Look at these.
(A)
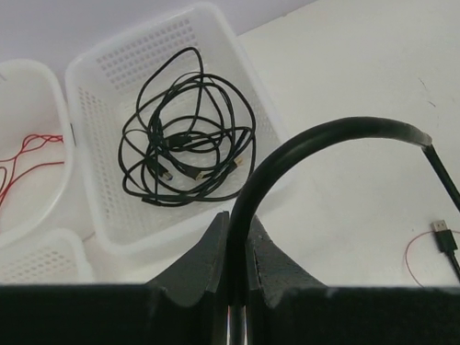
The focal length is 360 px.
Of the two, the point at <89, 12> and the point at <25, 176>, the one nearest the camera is the point at <89, 12>.
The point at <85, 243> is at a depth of 552 millimetres.
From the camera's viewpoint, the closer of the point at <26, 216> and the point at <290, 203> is the point at <290, 203>.
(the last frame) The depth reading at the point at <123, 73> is 616 millimetres.
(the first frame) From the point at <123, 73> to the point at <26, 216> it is 288 millimetres.
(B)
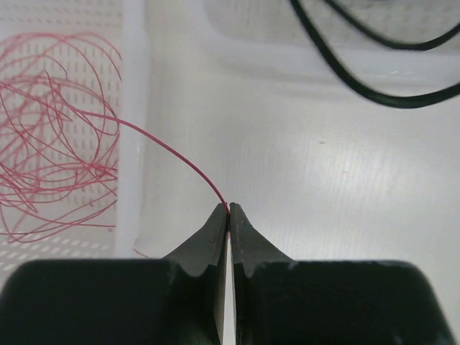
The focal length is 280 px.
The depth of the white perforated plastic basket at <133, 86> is 189 millimetres.
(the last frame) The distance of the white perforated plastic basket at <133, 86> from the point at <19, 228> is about 273 millimetres.
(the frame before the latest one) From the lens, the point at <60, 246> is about 469 millimetres away.
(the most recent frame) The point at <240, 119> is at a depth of 284 millimetres.
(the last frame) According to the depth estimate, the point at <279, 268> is 33 millimetres from the camera.
